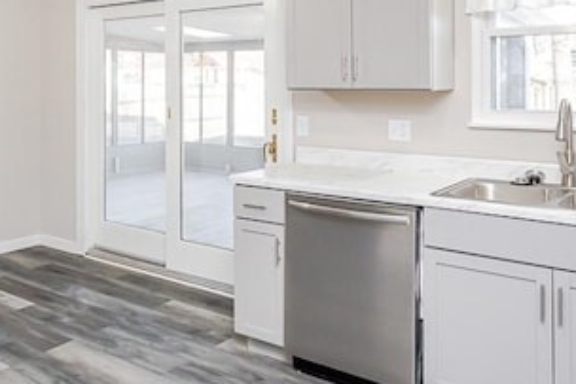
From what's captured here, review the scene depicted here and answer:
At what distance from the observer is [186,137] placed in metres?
4.45

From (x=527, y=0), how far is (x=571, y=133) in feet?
2.15

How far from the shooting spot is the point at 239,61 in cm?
411

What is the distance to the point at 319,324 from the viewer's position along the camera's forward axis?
3060mm

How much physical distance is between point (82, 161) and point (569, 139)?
3548 millimetres

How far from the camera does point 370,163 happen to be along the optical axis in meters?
3.60

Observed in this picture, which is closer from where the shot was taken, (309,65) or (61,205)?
(309,65)

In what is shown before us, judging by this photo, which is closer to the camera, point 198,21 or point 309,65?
point 309,65

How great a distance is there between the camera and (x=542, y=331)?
253cm

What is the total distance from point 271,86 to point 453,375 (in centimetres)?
199

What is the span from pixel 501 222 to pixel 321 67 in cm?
130

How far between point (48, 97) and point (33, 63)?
31cm

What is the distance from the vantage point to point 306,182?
124 inches

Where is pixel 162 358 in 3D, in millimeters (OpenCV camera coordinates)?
(-643, 830, 3277)

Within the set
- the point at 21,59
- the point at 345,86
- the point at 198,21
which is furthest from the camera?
the point at 21,59

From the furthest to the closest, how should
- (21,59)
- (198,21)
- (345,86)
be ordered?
(21,59), (198,21), (345,86)

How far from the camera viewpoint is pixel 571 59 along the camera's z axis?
3096 millimetres

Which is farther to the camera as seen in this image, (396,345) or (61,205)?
(61,205)

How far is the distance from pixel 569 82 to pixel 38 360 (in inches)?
115

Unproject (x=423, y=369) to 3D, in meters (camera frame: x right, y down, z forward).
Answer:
(0.56, 0.73, 2.83)

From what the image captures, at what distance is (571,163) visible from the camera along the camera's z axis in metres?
2.97

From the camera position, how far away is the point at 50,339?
11.4ft

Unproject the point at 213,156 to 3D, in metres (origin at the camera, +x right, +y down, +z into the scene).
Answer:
(-0.52, -0.26, 4.35)
